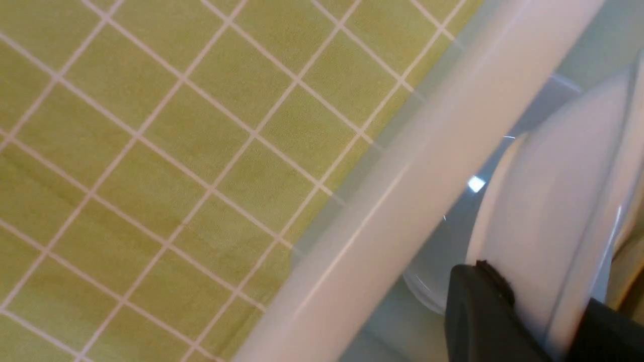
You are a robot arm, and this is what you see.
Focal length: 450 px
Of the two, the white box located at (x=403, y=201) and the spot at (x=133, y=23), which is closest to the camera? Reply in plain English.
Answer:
The white box located at (x=403, y=201) sits closer.
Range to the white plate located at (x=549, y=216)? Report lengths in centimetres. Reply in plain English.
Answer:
The camera is 10.0 centimeters from the white plate located at (x=549, y=216).
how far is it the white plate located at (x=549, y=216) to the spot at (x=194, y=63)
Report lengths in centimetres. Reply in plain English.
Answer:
roughly 20.1 centimeters
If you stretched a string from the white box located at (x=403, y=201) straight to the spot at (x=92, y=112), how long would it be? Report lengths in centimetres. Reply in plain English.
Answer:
Looks like 18.9 centimeters.
